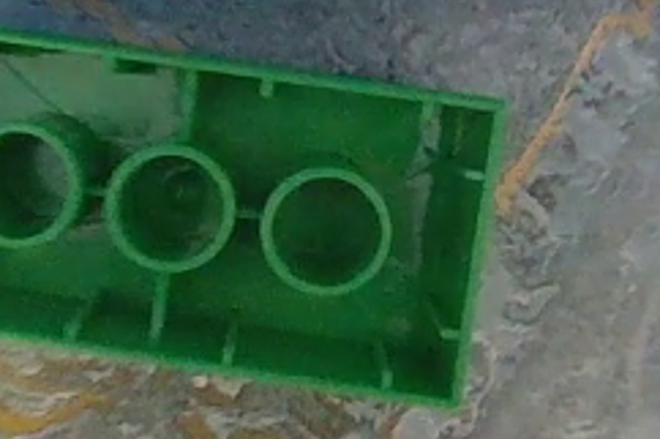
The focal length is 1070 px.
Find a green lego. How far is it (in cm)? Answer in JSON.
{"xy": [162, 208], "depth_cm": 11.7}
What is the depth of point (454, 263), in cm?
11.1
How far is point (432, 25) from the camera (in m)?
0.128
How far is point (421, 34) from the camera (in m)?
0.128
